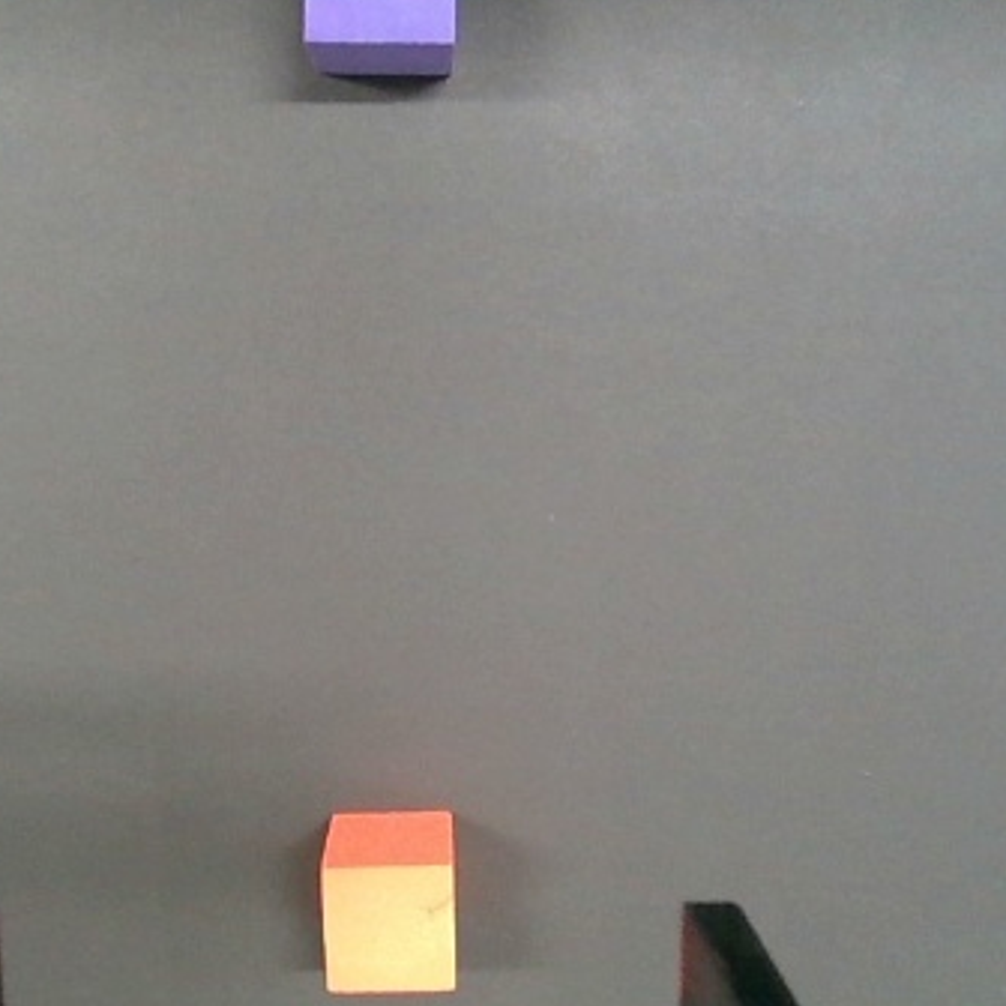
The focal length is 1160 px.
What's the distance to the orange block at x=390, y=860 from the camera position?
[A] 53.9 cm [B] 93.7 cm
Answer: A
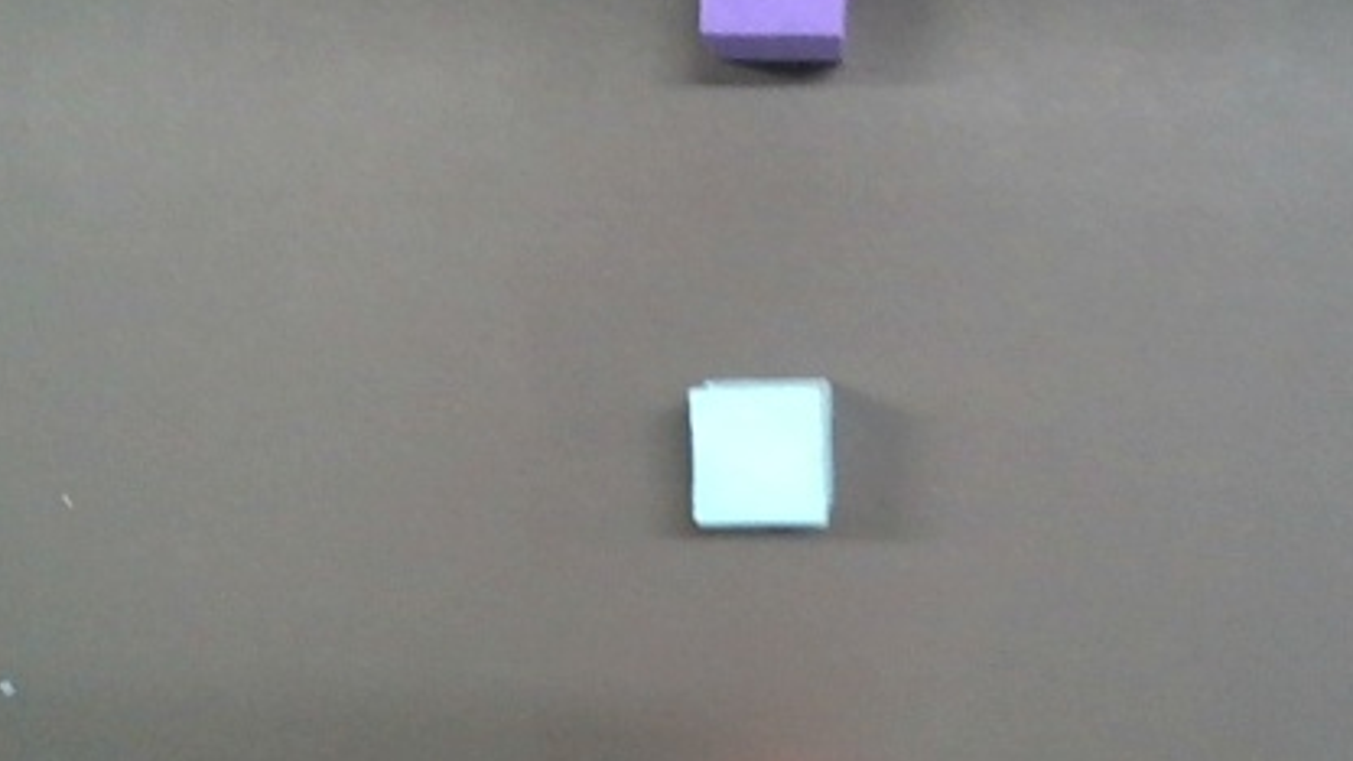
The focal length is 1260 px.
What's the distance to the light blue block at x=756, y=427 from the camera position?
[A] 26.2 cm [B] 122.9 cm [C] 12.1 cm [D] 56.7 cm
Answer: D
